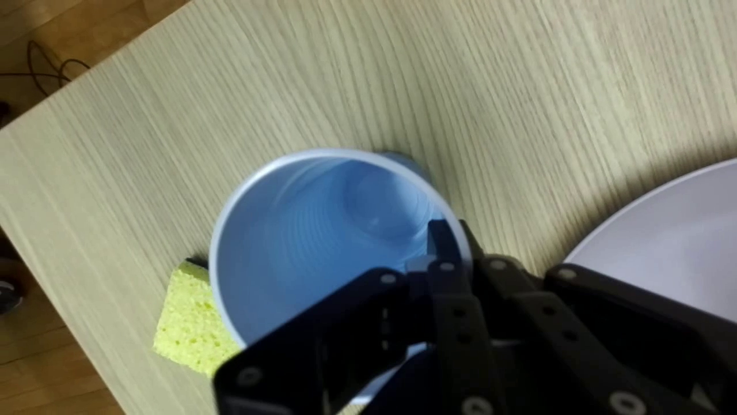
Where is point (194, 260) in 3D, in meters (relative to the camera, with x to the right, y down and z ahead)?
(-0.123, 0.037, 0.294)

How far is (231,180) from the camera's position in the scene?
27.4 centimetres

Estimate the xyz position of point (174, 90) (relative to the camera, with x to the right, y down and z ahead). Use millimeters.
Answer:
(-124, -73, 265)

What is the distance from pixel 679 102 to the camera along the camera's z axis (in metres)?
0.218

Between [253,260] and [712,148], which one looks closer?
[253,260]

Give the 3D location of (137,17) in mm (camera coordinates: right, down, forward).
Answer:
(-592, -482, 1072)

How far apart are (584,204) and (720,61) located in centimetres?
9.3

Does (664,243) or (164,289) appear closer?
(664,243)

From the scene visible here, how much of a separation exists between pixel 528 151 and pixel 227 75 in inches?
7.21

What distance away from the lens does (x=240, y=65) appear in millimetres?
253

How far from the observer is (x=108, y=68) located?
0.883ft

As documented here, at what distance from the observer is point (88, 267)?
1.025ft

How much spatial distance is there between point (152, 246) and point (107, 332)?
0.288 ft

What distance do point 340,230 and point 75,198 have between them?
0.663 feet

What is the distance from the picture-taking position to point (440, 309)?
0.330ft

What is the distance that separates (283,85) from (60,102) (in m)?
0.159

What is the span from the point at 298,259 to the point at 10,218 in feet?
0.851

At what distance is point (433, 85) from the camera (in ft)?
0.777

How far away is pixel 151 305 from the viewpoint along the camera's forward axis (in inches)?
12.20

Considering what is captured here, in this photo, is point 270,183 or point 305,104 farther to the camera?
point 305,104

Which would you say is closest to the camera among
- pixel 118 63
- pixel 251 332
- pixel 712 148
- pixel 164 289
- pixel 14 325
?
pixel 251 332

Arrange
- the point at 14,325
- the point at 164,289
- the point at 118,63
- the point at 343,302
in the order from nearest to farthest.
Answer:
the point at 343,302, the point at 118,63, the point at 164,289, the point at 14,325

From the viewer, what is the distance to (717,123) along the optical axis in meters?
0.218
